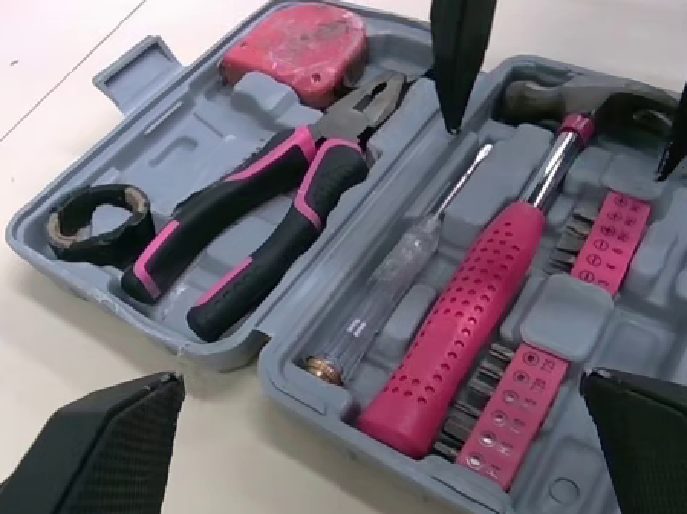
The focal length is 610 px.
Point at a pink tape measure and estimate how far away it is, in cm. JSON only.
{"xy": [294, 40], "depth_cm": 29.1}
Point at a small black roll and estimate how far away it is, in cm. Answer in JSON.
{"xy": [95, 224], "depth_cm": 25.1}
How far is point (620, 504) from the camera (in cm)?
9.0
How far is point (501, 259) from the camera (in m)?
0.206
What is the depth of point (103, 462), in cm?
6.9
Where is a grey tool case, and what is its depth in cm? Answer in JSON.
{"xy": [591, 504], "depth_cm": 17.5}
